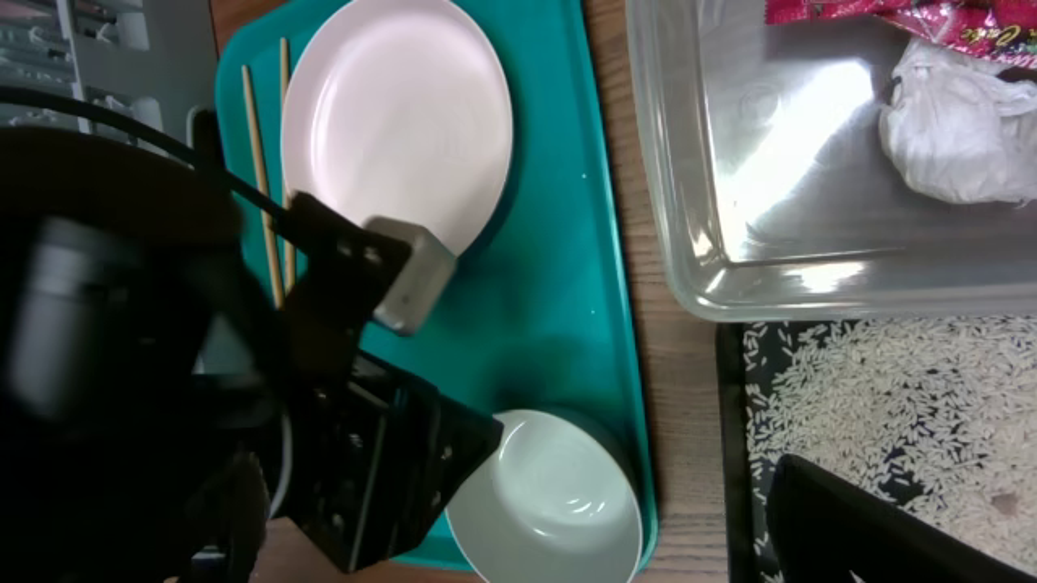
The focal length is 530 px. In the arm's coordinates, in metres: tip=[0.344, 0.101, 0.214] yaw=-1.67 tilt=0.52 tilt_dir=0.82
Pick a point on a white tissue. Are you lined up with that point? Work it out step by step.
White tissue: pixel (960, 119)
Going straight down, the gripper lands at: (676, 309)
Error right in the picture: about 0.109 m
Error up in the picture: about 0.088 m
Picture right, in the arm's axes = (cos(yaw), sin(yaw)) = (cos(-1.67), sin(-1.67)) = (-0.099, -0.995)
Picture up, in the arm's axes = (-sin(yaw), cos(yaw)) = (0.995, -0.099)
Move = error right * picture right + error up * picture up = 0.109 * (-0.099, -0.995) + 0.088 * (0.995, -0.099) = (0.077, -0.117) m
Goal = tip + move = (0.344, 0.101) + (0.077, -0.117) = (0.421, -0.016) m
Length of the move = sqrt(0.077^2 + (-0.117)^2) = 0.140 m
Lined up (within 0.02 m)? 0.140 >= 0.02, so no
